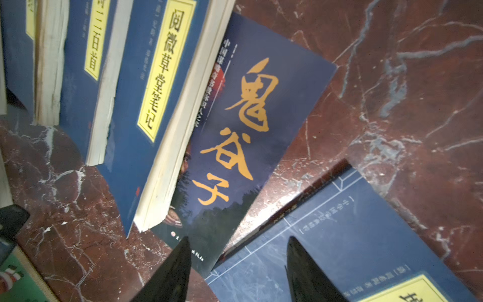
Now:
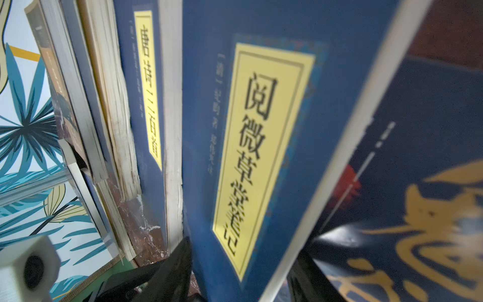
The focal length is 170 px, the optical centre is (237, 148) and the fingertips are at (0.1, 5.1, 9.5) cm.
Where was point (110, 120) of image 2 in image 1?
[43, 31]
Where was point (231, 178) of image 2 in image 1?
[156, 74]
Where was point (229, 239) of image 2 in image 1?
[149, 120]
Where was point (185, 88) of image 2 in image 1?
[132, 15]
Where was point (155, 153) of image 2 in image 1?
[92, 68]
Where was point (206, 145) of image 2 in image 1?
[142, 58]
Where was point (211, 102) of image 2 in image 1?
[150, 29]
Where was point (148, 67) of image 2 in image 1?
out of view
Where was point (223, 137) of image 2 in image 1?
[154, 49]
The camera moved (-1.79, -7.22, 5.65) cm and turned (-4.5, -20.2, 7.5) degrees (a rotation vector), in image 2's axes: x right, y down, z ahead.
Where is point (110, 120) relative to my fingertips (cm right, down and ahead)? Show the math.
In image 1: (43, 31)
Lens distortion: small, but non-square pixels can throw off triangulation
Depth ≈ 14.9 cm
Right of the camera ≈ -11.1 cm
Down from the camera ≈ -2.3 cm
Offset = (right, down, depth) - fingertips = (-11.1, -2.3, 14.9) - (0.1, 5.1, 9.5) = (-11.2, -7.4, 5.4) cm
Between the fingers? no
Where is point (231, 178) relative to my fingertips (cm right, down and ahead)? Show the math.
In image 1: (156, 74)
Lens distortion: small, but non-square pixels can throw off triangulation
Depth ≈ 7.8 cm
Right of the camera = (x - centre x) × depth / focal length = (231 - 237) × 7.8 / 170 = -0.3 cm
Down from the camera = (y - centre y) × depth / focal length = (178 - 148) × 7.8 / 170 = 1.4 cm
Offset = (right, down, depth) - fingertips = (-0.3, 1.4, 7.8) - (0.1, 5.1, 9.5) = (-0.4, -3.7, -1.7) cm
Between the fingers? no
